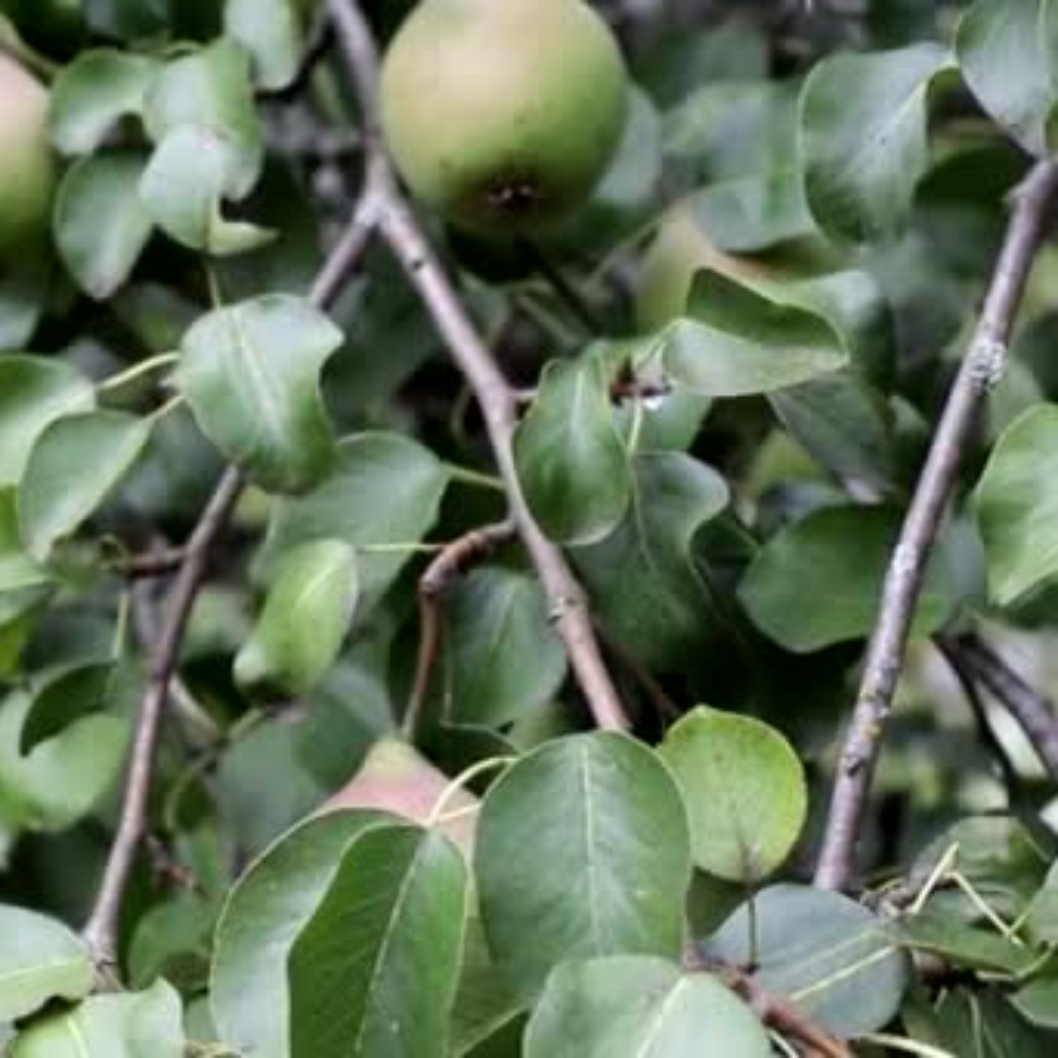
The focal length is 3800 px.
From where the picture was taken, the green leaf at x=583, y=858 is about 0.863 metres away.
The picture puts the pear stem at x=434, y=610 at a depth of 0.991 metres.
The thin twig at x=174, y=641 has a depth from the camera of 1.057 metres.
A straight line from the thin twig at x=174, y=641 to the pear stem at x=434, y=610 would be 0.094 metres long.
Relative to the camera, the spot at x=552, y=511 sits at a depth of 0.969 metres.
From the viewpoint of this photo, the spot at x=753, y=657 is 1.047 metres away.
The z-distance from the camera to the spot at x=10, y=140 is 1.150 metres.
In camera coordinates, the spot at x=205, y=675 has a depth of 1.234 metres.
